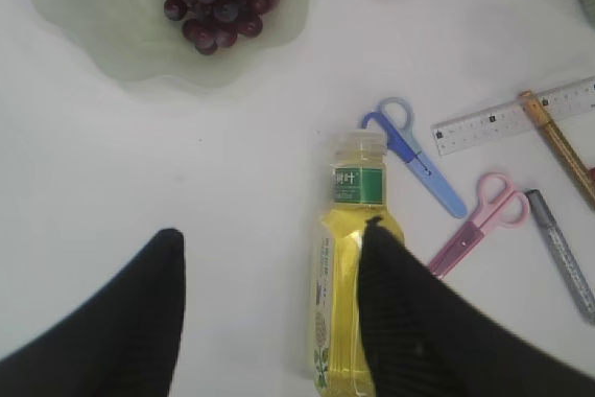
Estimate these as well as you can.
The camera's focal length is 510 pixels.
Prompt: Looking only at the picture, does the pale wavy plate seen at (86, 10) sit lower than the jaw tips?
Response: No.

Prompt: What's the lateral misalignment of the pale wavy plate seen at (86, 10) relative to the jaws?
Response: Left by 141 mm.

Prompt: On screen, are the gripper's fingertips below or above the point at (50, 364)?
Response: Above.

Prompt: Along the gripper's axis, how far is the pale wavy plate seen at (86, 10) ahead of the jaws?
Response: 303 mm.

